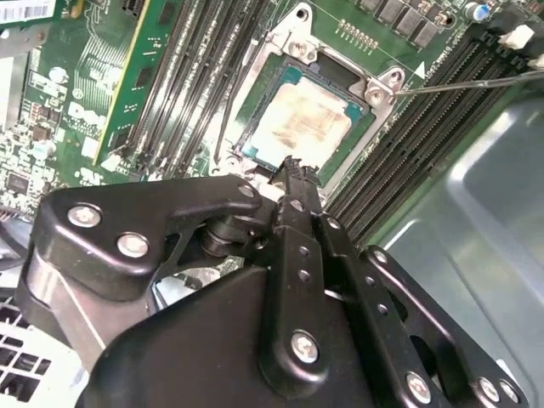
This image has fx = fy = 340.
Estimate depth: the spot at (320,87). 16.6 centimetres
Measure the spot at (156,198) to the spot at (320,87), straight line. 11.1 centimetres
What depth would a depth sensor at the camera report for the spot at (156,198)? 8.7 centimetres
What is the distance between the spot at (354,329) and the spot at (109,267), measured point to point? 5.7 centimetres
